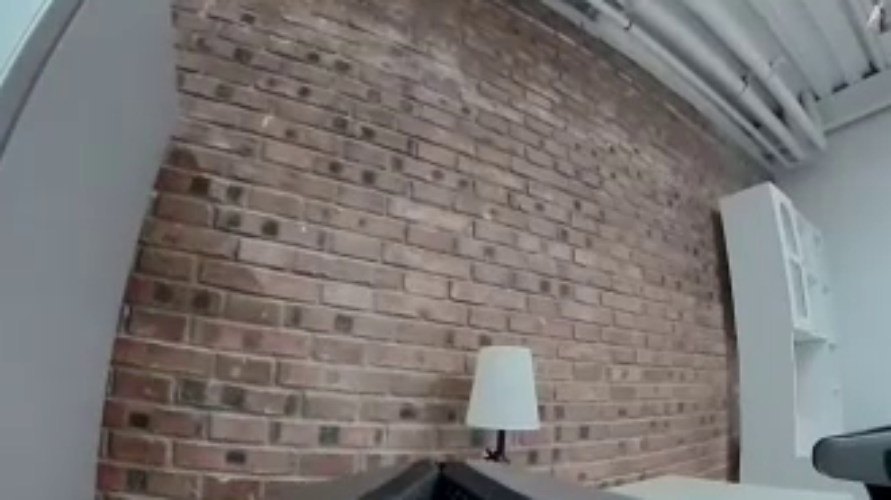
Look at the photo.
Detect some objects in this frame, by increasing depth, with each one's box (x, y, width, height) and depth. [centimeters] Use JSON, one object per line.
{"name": "white table lamp", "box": [467, 346, 73, 116], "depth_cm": 79.5}
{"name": "white shelf cabinet", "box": [721, 184, 121, 305], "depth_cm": 135.8}

